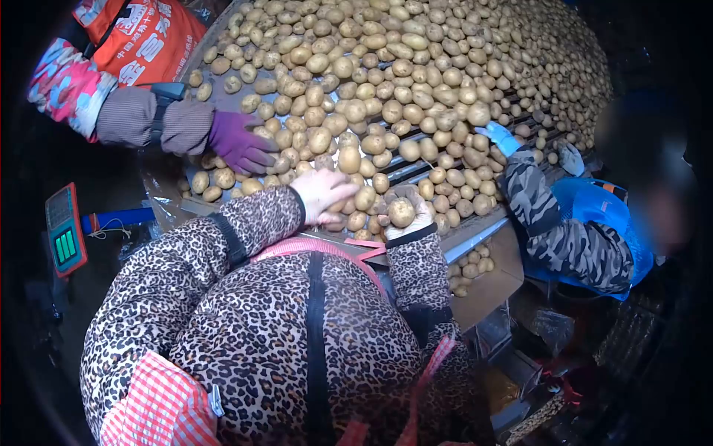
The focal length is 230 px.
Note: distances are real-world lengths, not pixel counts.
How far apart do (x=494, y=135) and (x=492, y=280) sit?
0.48 meters

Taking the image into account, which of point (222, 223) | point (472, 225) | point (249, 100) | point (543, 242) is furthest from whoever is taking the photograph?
point (472, 225)

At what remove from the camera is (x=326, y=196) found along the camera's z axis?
1.326 feet

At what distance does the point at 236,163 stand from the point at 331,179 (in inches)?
7.65

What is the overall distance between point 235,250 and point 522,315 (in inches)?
82.50

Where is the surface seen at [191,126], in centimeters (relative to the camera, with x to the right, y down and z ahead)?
(-27.2, -16.9, 29.2)

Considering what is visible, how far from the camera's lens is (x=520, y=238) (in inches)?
19.59

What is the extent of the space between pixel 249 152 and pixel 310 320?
0.34 metres

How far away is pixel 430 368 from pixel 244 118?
46.6 centimetres

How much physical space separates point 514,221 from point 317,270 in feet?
1.70

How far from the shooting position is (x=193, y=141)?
30.1cm

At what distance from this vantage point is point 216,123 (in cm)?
32.2

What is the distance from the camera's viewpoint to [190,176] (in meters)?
0.45

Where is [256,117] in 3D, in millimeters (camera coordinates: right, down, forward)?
(-189, -219, 397)

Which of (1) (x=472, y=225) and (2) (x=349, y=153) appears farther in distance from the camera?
(1) (x=472, y=225)

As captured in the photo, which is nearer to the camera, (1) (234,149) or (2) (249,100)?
(1) (234,149)

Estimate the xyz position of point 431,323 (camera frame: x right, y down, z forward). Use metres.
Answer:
(0.126, 0.154, 0.322)

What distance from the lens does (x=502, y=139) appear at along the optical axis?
41.7 cm

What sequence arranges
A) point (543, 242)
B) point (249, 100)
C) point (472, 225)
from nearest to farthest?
point (543, 242)
point (249, 100)
point (472, 225)

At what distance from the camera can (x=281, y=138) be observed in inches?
17.22

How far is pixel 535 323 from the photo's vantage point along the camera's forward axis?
1163mm

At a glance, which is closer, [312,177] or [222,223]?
[222,223]

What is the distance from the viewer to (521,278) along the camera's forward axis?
0.57 m
